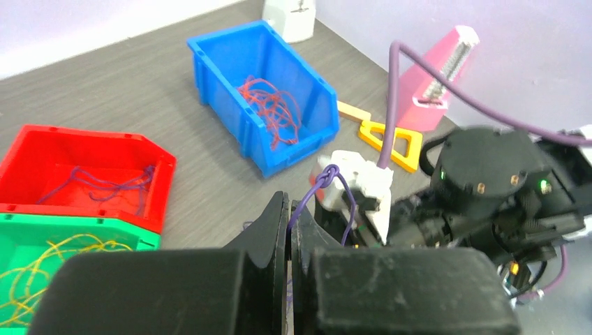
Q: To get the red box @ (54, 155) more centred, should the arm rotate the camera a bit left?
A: Yes
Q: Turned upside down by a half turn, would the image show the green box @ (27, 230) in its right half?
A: Yes
